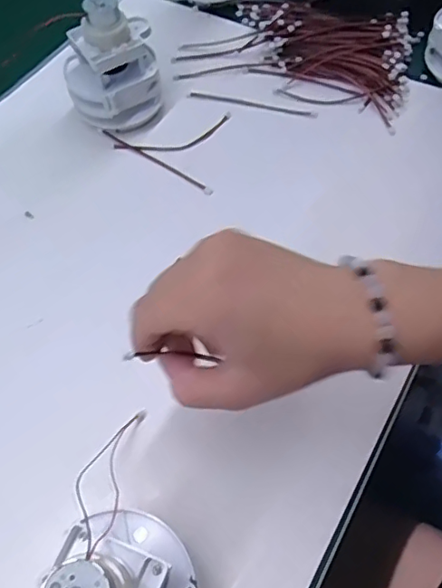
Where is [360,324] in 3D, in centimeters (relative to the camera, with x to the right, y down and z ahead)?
(5.6, 1.2, 21.4)

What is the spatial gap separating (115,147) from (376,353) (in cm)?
28.1

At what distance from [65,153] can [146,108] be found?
0.072m

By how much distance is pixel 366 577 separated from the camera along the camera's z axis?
46.5 centimetres

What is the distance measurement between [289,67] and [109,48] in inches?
6.04

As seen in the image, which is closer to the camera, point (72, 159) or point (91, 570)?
point (91, 570)

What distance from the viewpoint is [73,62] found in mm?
410

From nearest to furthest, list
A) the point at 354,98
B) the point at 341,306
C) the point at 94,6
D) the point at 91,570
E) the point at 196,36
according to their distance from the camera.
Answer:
the point at 91,570, the point at 341,306, the point at 94,6, the point at 354,98, the point at 196,36

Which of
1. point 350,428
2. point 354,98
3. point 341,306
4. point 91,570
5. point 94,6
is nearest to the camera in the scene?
point 91,570

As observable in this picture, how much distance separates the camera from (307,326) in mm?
212

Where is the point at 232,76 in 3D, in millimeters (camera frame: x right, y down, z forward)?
(10, -182, 453)

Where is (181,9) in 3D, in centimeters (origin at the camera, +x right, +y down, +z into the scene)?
(-3.7, -26.6, 51.1)

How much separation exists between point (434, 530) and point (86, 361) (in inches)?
13.39

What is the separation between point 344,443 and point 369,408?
0.025 m

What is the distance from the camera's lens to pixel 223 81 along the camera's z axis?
1.474ft

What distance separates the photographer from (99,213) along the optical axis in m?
0.388

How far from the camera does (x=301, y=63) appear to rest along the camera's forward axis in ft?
1.475

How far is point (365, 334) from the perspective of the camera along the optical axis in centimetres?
21.4

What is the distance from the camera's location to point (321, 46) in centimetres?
44.5

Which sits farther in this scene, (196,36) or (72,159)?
(196,36)

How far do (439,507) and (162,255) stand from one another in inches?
12.97

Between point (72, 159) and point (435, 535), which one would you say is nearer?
point (72, 159)

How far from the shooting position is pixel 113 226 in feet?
1.267
